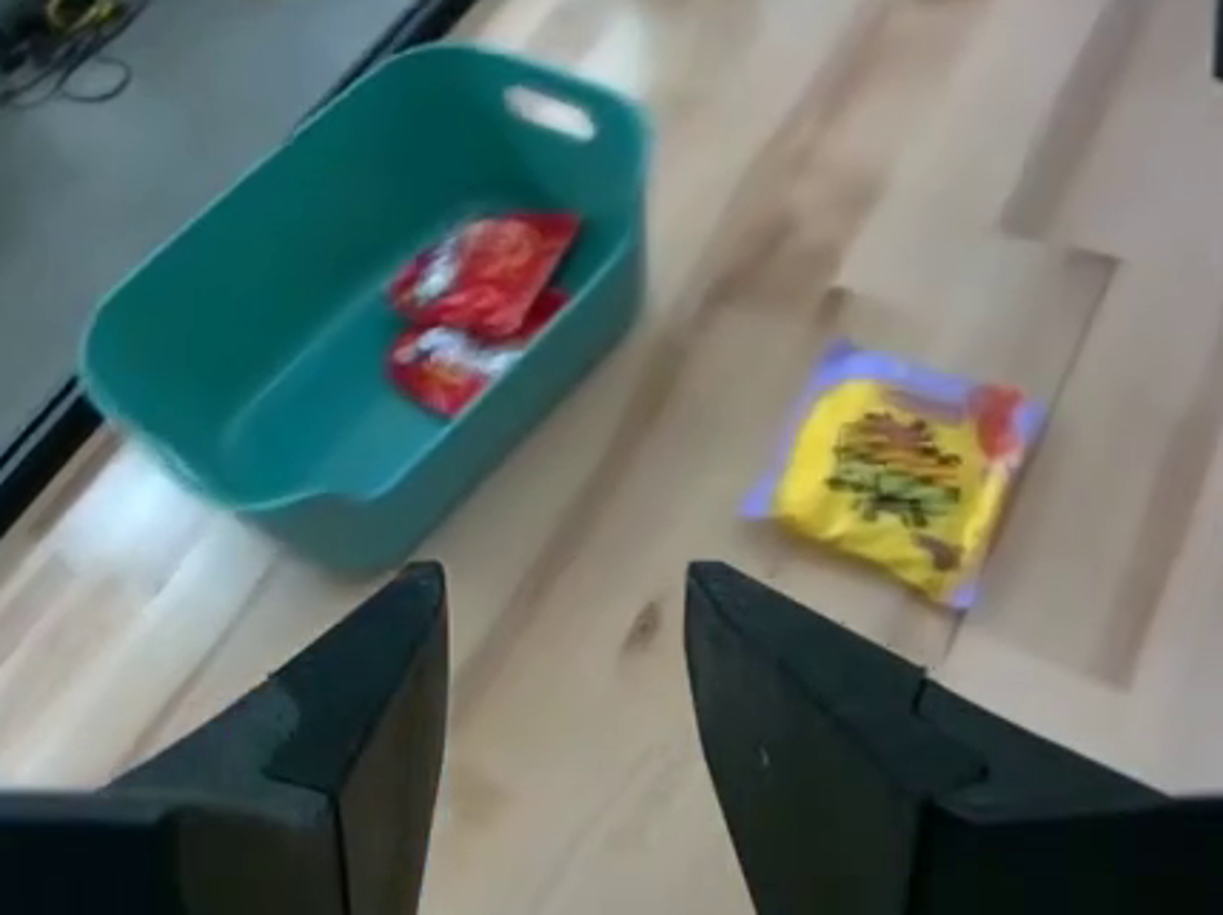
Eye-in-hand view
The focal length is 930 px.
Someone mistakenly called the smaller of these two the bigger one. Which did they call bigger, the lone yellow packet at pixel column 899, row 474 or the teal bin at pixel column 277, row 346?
the lone yellow packet

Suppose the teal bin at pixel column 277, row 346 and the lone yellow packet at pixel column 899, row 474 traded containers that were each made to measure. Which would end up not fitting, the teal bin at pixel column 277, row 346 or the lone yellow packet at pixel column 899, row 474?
the teal bin

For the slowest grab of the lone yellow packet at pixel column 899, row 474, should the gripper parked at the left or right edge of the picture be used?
left

